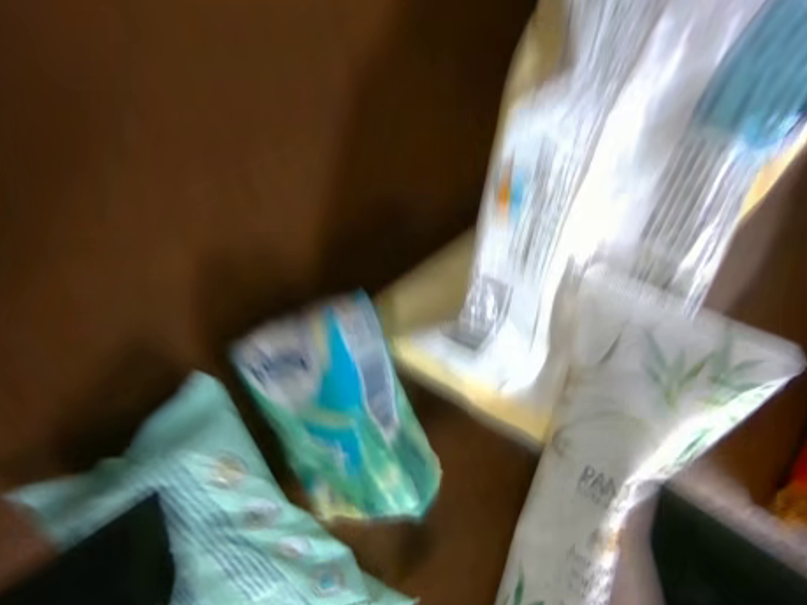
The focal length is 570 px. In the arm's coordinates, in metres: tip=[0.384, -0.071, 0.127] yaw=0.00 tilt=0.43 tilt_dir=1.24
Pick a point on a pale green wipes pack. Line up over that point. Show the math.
Pale green wipes pack: at (268, 575)
Spot straight below the gripper: (367, 397)
Gap right in the picture ≈ -0.034 m
Gap up in the picture ≈ -0.063 m
Picture right, in the arm's axes = (cos(yaw), sin(yaw)) = (cos(0.00), sin(0.00)) = (1.000, 0.000)
Picture up, in the arm's axes = (-sin(yaw), cos(yaw)) = (0.000, 1.000)
Move = gap right * picture right + gap up * picture up = -0.034 * (1.000, 0.000) + (-0.063) * (0.000, 1.000) = (-0.034, -0.063) m
New position = tip + move = (0.384, -0.071) + (-0.034, -0.063) = (0.350, -0.134) m
Distance to move = sqrt((-0.034)^2 + (-0.063)^2) = 0.072 m
Lined up before moving (within 0.02 m)? 0.072 >= 0.02, so no
